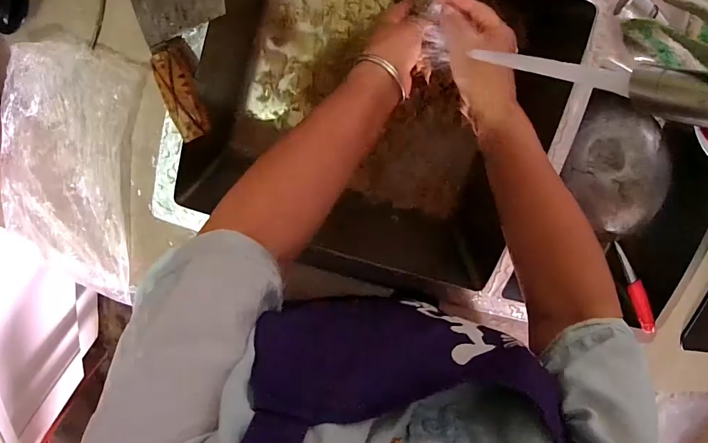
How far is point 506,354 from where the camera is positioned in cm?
28.5

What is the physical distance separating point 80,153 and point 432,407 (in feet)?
1.496

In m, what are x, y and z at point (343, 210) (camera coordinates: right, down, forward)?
(-0.015, -0.015, 0.620)

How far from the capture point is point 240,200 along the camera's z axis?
0.326 metres

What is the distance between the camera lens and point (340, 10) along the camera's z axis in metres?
0.534

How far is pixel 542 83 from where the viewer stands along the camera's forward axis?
42.9 cm

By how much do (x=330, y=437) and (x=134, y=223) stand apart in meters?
0.401

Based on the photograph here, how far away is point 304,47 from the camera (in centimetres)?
56.7

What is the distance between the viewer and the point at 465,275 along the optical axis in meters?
0.536

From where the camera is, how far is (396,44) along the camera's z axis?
400mm

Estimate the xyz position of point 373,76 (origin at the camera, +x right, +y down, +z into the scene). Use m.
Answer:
(0.019, -0.134, 0.392)

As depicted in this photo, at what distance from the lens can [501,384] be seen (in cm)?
27.3

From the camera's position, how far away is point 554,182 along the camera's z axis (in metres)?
0.355

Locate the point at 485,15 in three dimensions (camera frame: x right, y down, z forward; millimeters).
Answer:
(127, -191, 367)
